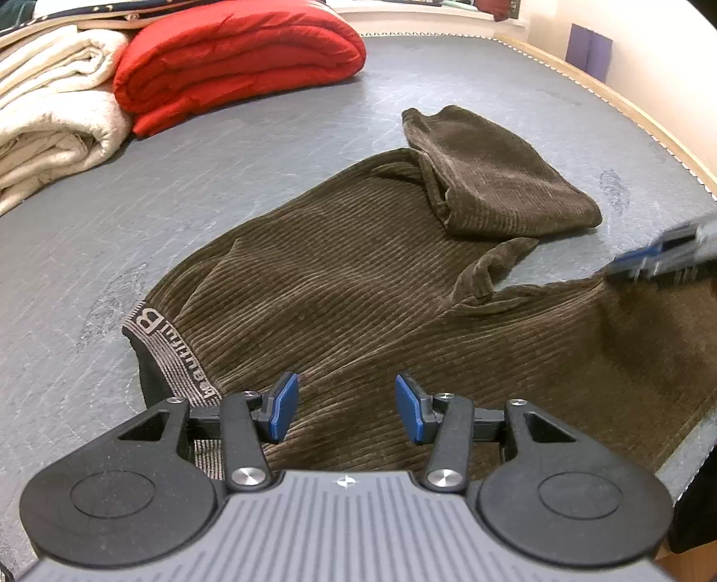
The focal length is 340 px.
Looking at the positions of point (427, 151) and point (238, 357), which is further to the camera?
point (427, 151)

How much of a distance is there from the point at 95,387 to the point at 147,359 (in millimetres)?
89

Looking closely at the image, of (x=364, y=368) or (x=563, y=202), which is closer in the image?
(x=364, y=368)

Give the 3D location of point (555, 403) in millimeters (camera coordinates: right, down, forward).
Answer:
(165, 86, 226)

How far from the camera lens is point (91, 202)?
0.440 metres

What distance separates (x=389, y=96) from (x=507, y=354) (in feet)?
1.874

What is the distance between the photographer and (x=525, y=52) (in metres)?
0.907

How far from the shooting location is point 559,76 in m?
0.792

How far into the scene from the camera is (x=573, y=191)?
0.362 m

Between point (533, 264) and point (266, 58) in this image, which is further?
point (266, 58)

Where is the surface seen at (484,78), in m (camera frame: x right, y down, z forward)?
(0.347, -0.579, 0.688)

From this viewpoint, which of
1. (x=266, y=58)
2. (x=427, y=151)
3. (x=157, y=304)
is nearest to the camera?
(x=157, y=304)

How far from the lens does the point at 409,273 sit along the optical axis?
309 mm

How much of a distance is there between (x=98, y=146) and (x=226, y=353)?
0.596m

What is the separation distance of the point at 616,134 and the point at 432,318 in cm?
78.0

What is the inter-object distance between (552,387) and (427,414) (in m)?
0.200

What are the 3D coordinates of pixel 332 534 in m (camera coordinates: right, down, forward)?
(-0.003, 0.040, 0.046)

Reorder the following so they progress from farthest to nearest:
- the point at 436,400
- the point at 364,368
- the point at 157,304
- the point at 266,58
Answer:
1. the point at 266,58
2. the point at 157,304
3. the point at 364,368
4. the point at 436,400

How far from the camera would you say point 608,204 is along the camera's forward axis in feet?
1.275

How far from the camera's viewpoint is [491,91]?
24.74 inches

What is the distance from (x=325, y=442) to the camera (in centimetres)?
22.0

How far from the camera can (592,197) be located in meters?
0.397

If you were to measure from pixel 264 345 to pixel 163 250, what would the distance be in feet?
0.673
